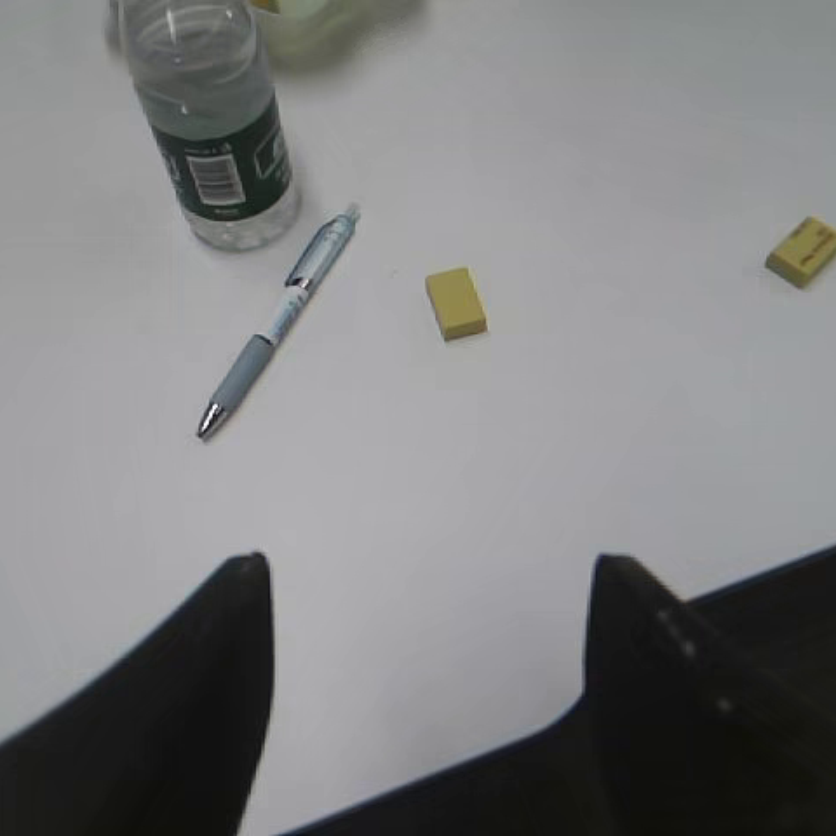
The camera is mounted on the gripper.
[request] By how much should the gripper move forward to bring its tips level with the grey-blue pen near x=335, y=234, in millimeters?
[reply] The fingertips would draw even with the grey-blue pen near x=335, y=234 after a forward move of 335 millimeters.
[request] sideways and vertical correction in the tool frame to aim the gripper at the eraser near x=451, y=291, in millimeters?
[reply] Aligning the claw with the eraser near x=451, y=291 in the tool frame takes 17 millimeters to the right and 31 millimeters down.
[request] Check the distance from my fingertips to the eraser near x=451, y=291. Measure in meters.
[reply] Straight-line range from the fingertips to the eraser near x=451, y=291: 0.298 meters.
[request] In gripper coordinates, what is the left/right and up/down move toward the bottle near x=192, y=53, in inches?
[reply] The sideways and vertical offset from the gripper's axis to the bottle near x=192, y=53 is 3.6 inches to the left and 2.9 inches up.
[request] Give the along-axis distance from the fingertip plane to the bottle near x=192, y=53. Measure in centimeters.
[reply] Ignoring sideways offset, the bottle near x=192, y=53 is ahead of the fingertips along the approach axis by 27.5 centimeters.
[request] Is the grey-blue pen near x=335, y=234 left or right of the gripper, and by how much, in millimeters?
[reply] The lateral shift required before the jaws line up with the grey-blue pen near x=335, y=234 is 41 millimeters to the left.
